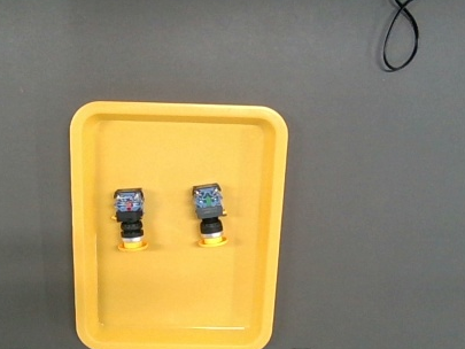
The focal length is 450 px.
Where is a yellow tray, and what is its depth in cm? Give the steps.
Location: (176, 296)
Edge pixels: (74, 226), (280, 230)
Span in pixels = √((280 − 74)² + (230 − 226)²) = 206 px
Physical span ≈ 26.3 cm
Distance from the camera = focal length × physical span ÷ span in pixels = 450 × 26.3 ÷ 206 = 57.5 cm
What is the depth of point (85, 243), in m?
0.58
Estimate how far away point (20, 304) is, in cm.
62.0
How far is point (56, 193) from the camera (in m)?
0.58
